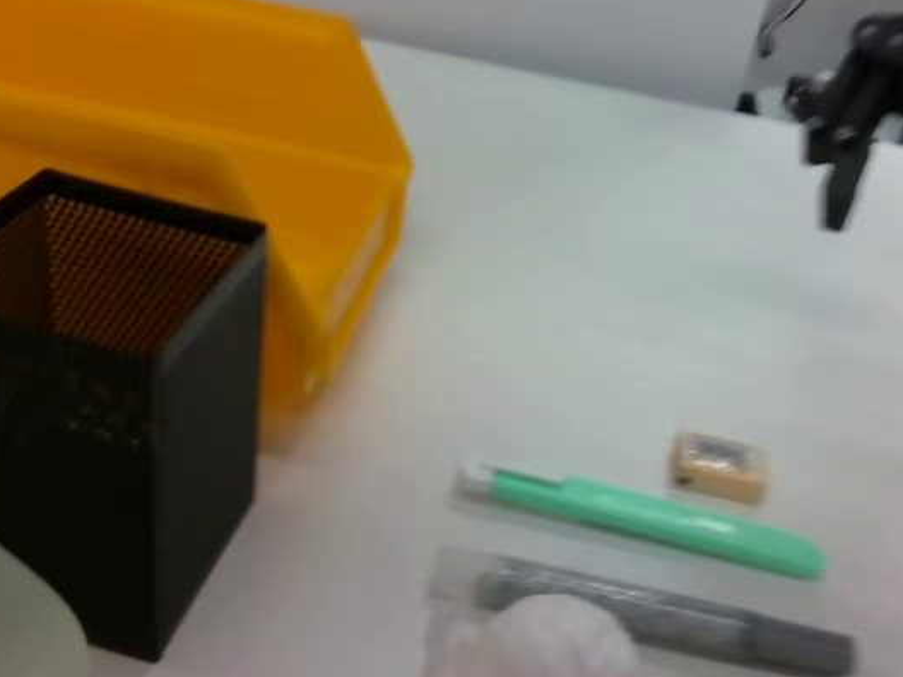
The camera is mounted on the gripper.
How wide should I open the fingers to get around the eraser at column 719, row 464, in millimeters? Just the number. 23
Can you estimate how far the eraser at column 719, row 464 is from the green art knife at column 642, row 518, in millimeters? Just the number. 44
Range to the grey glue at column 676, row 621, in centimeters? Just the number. 32.2
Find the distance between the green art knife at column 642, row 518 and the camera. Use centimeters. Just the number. 36.3
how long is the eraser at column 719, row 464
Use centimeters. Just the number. 3.5
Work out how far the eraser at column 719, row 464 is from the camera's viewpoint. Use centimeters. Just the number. 38.7
